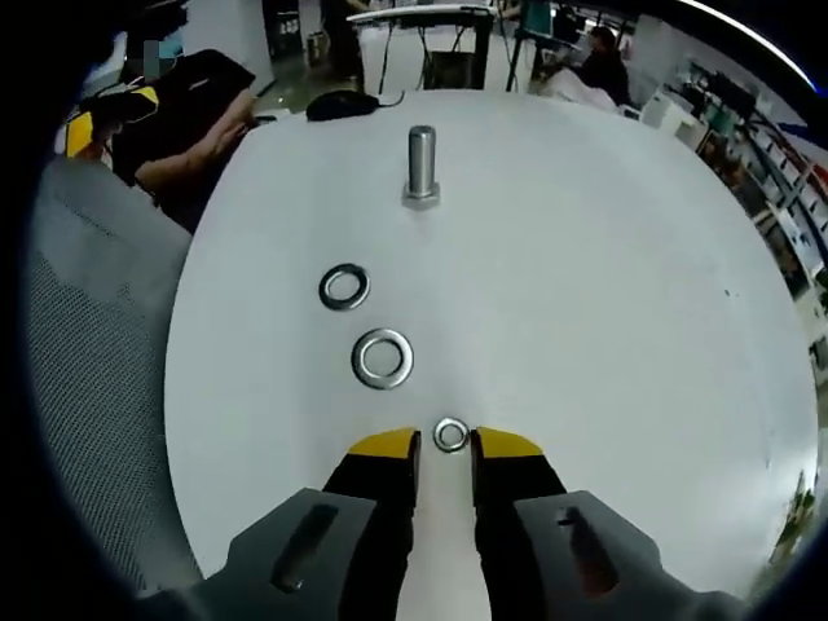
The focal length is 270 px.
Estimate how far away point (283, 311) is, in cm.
16.9
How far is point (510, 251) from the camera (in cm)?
19.7
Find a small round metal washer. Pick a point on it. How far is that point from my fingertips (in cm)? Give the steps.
Where the fingertips would meet: at (454, 421), depth ≈ 12.8 cm
Small round metal washer: at (383, 335), depth ≈ 16.3 cm
Ahead = object depth - fingertip depth = 16.3 - 12.8 = 3.5 cm
Right of the fingertips ≈ -4.0 cm
Down from the fingertips ≈ -3.9 cm
Distance = √(ahead² + right² + down²) = √(3.5² + (-4.0)² + (-3.9)²) = 6.6 cm
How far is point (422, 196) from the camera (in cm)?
20.7
